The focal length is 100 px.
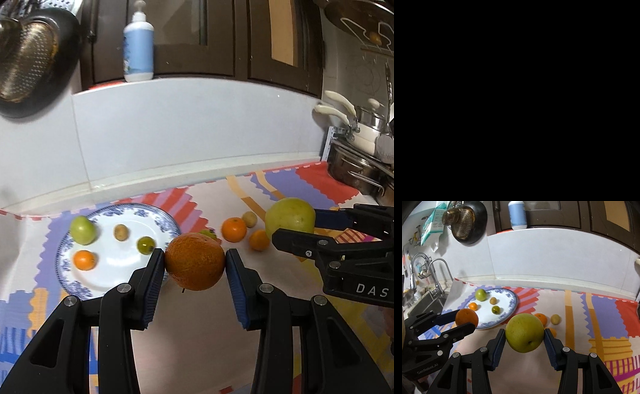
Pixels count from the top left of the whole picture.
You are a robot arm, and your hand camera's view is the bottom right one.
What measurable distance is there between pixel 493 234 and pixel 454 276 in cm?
41.9

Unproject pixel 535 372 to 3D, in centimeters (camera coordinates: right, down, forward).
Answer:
(2.8, 15.1, 15.3)

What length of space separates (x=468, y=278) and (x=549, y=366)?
56.0 centimetres

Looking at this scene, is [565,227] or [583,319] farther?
[565,227]

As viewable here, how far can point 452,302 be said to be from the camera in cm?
41.8

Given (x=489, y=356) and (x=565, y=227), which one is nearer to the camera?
(x=489, y=356)

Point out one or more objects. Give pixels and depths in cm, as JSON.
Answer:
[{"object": "small green fruit", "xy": [495, 310], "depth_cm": 29.3}, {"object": "colourful mat", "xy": [602, 315], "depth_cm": 23.6}, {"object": "green apple", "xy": [480, 295], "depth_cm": 35.6}, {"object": "big yellow-green fruit", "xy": [525, 335], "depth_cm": 9.4}, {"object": "plate", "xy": [507, 312], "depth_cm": 29.2}, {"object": "brown fruit", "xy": [493, 300], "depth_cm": 33.7}]

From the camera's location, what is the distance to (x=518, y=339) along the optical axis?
0.094 m

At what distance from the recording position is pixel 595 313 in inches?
9.95

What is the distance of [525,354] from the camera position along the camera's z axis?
0.626ft

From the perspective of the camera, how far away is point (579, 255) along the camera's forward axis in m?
0.270

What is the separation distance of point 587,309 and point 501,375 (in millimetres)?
318

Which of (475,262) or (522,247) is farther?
(475,262)

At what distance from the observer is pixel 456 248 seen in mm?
400

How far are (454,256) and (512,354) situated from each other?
0.577 meters

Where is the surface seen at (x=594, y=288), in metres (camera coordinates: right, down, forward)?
(0.283, -0.040, 0.298)

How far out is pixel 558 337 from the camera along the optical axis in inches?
8.45

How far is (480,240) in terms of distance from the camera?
1.133ft
